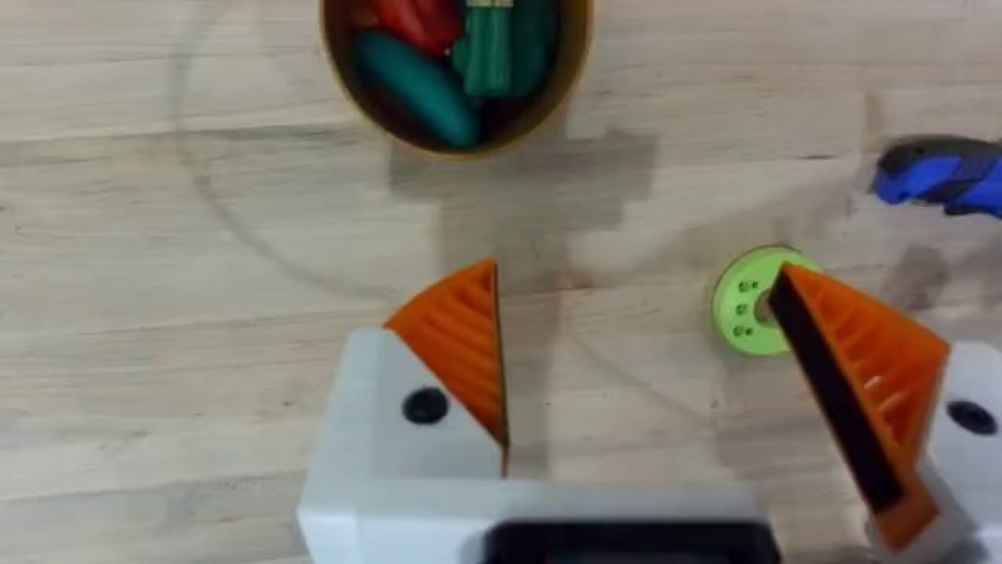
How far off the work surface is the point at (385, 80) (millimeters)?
71 millimeters
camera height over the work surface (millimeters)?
412 millimeters
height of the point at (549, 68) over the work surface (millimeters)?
60 millimeters
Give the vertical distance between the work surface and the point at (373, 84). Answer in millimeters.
65 millimeters
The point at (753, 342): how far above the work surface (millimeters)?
18 millimeters
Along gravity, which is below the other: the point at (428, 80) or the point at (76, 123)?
the point at (76, 123)
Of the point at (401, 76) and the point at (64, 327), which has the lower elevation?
the point at (64, 327)
